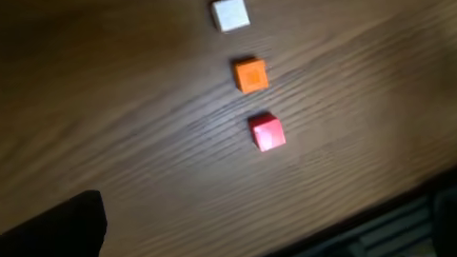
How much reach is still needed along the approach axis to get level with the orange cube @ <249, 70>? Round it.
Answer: 21 cm
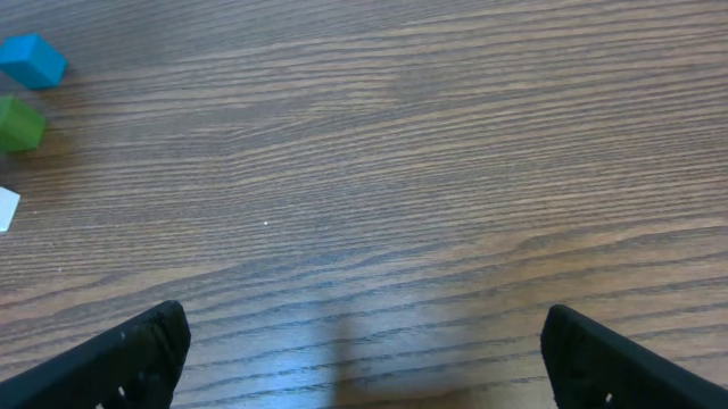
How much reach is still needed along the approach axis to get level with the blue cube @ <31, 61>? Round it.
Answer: 21 cm
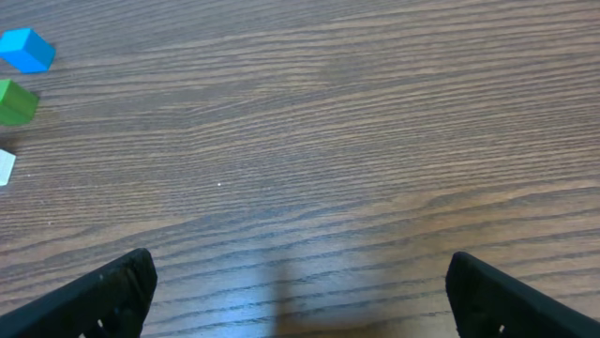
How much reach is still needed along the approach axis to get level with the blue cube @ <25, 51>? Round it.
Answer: 21 cm
